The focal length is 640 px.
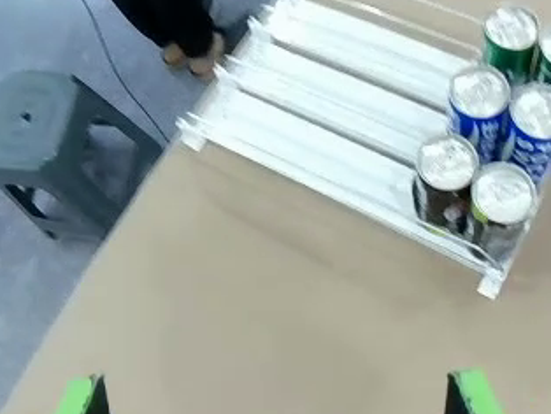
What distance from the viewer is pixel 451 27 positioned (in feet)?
2.29

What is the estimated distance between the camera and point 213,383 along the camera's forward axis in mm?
611

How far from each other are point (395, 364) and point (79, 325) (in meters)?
0.34

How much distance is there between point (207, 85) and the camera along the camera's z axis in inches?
73.26

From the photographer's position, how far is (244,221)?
666 millimetres

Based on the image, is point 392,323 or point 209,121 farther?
point 209,121

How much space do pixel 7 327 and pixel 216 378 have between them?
1.30m

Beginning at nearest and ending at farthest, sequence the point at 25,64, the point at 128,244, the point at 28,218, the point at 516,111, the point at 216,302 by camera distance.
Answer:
the point at 516,111 → the point at 216,302 → the point at 128,244 → the point at 28,218 → the point at 25,64

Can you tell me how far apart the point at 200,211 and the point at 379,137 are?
0.21 m

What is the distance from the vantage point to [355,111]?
681mm

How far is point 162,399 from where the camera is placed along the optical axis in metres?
0.61

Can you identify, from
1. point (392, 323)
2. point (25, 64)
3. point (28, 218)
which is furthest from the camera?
point (25, 64)

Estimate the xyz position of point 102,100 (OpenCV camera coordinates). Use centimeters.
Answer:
(-42.8, -26.1, 150.5)

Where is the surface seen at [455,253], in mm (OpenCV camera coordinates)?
(175, 46, 598)

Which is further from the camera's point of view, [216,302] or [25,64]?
[25,64]

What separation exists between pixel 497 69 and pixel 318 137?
0.21 metres

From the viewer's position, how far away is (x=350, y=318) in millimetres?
606

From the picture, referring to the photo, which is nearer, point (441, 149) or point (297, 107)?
point (441, 149)

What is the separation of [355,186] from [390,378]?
198mm

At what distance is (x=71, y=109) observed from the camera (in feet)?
4.52

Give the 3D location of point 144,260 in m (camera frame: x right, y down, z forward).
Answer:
(-0.142, 0.058, 0.674)

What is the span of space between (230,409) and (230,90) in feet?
1.17

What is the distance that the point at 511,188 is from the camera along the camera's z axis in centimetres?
48.9
